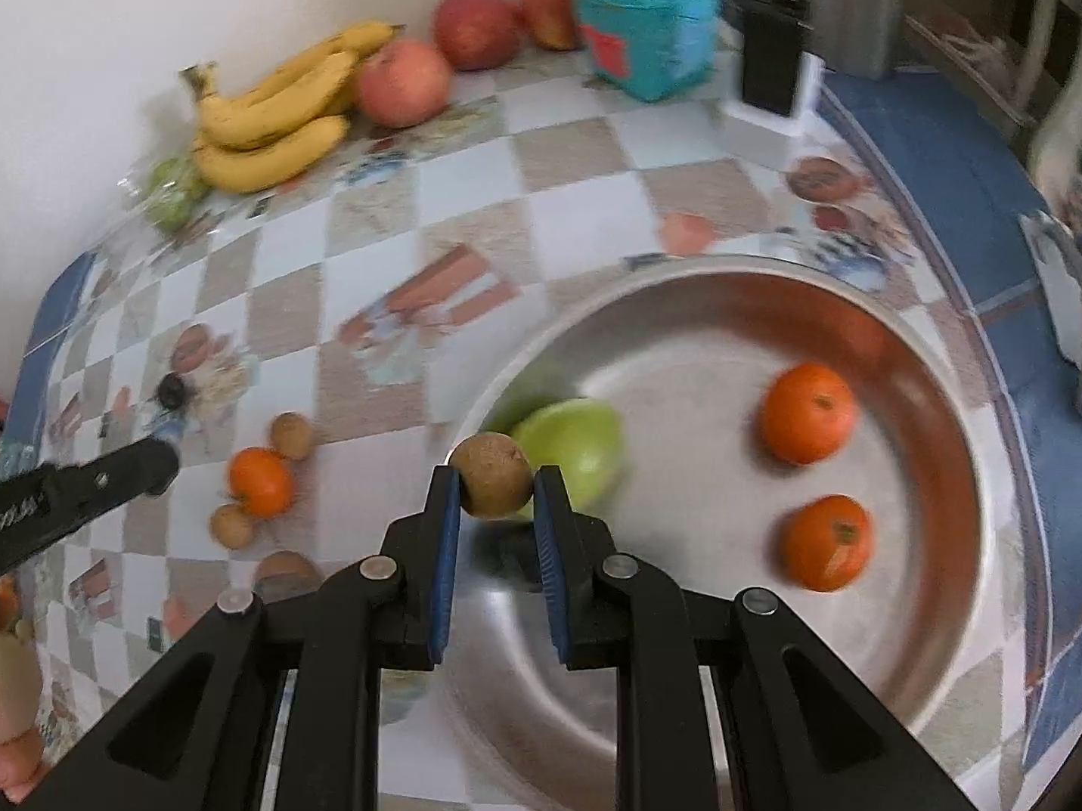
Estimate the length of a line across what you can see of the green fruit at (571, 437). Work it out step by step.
Real size: about 3.8 cm
Endpoints: (546, 407), (610, 484)
Apparent size = sqrt((610 - 546)^2 + (484 - 407)^2) = 100 px
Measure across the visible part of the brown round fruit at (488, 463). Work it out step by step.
Real size: about 2.4 cm
Endpoints: (479, 434), (505, 514)
Apparent size = sqrt((505 - 479)^2 + (514 - 434)^2) = 84 px
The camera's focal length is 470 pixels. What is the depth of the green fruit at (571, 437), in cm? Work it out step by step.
Depth = focal length * real size / apparent size = 470 * 3.8 / 100 = 17.9 cm
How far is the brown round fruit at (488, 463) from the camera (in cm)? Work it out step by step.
Depth = focal length * real size / apparent size = 470 * 2.4 / 84 = 13.4 cm
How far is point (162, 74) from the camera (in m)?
0.343
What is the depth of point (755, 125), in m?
0.204
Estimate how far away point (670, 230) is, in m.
0.221
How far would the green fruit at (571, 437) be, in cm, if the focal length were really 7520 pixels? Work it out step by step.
Depth = focal length * real size / apparent size = 7520 * 3.8 / 100 = 285.8 cm
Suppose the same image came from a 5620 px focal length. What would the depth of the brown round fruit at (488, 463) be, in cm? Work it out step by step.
Depth = focal length * real size / apparent size = 5620 * 2.4 / 84 = 160.6 cm
